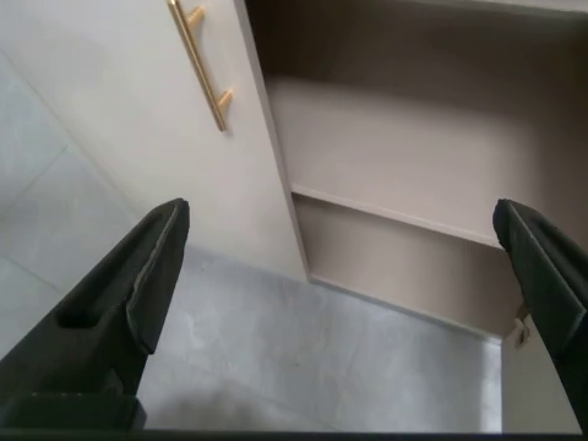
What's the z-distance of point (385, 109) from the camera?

Approximately 61 centimetres

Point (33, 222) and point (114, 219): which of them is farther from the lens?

Point (114, 219)

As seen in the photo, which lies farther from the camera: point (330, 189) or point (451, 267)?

Point (451, 267)

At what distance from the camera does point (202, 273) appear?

Approximately 100 centimetres

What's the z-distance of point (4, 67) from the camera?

Approximately 59 centimetres

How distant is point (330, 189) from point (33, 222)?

Approximately 53 centimetres

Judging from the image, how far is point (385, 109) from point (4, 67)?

Approximately 56 centimetres

